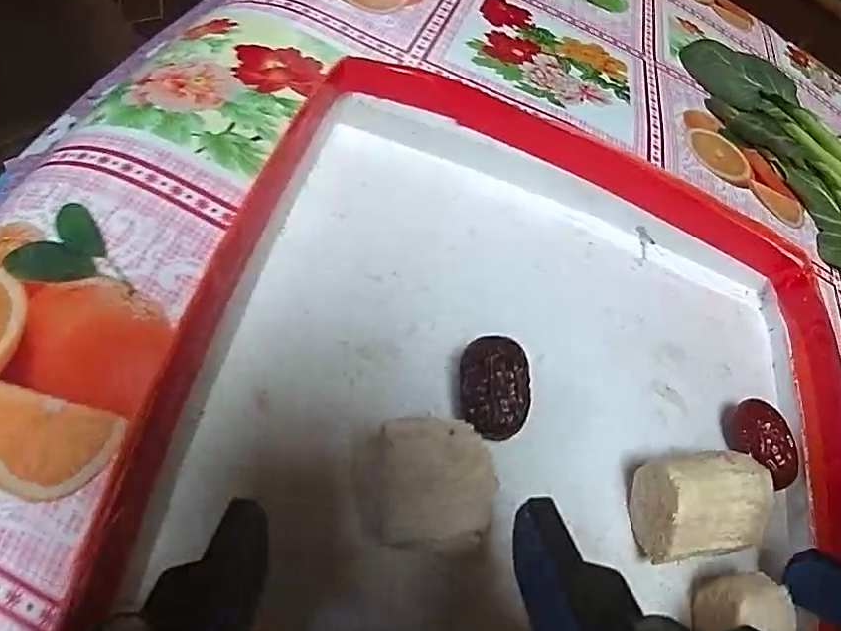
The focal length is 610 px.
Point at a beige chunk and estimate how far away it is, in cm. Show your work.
Location: (423, 483)
Edge pixels: (436, 418), (436, 547)
Span in pixels = 547 - 418 = 129 px
Real span ≈ 2.8 cm
Depth = focal length × real span / span in pixels = 610 × 2.8 / 129 = 13.2 cm
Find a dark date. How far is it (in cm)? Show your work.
Location: (495, 375)
Edge pixels: (492, 335), (492, 441)
Span in pixels = 441 - 335 = 106 px
Real span ≈ 2.8 cm
Depth = focal length × real span / span in pixels = 610 × 2.8 / 106 = 16.1 cm
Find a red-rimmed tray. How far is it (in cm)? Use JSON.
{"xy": [595, 148], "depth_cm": 19.6}
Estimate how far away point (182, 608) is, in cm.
8.2
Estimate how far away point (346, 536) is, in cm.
14.0
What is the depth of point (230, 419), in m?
0.148
